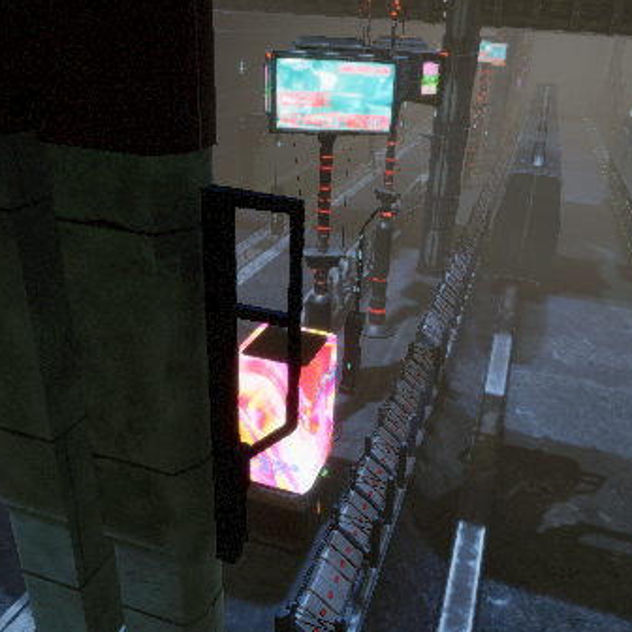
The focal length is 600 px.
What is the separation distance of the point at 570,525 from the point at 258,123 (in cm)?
2633

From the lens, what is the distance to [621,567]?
1364 centimetres

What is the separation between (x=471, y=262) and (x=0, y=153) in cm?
2284

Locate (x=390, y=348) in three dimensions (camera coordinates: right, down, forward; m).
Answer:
(2.56, 1.08, 20.23)

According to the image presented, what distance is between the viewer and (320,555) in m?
11.6

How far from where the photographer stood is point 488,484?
1497 cm

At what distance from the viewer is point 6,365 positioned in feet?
16.5

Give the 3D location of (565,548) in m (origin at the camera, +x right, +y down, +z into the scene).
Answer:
(5.96, 5.50, 14.12)

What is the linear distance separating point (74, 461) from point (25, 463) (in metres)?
0.40

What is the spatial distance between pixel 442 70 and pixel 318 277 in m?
7.74

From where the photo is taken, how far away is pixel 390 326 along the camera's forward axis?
21372 mm

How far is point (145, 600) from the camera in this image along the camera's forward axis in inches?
229

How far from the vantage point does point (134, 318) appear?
436 cm

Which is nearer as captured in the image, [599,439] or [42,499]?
[42,499]

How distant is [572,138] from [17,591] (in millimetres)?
72953

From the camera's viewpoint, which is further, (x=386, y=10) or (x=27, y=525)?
(x=386, y=10)

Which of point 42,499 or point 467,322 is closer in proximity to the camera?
point 42,499

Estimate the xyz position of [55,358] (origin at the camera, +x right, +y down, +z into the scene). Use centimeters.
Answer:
(-210, 33, 506)

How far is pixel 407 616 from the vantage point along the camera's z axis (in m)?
12.2

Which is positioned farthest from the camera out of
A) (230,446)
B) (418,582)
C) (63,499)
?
(418,582)

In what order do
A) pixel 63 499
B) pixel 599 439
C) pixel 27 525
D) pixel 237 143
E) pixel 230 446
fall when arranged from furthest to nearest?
pixel 237 143 → pixel 599 439 → pixel 27 525 → pixel 63 499 → pixel 230 446

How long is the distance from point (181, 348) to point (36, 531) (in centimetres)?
284

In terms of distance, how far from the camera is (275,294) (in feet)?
78.3
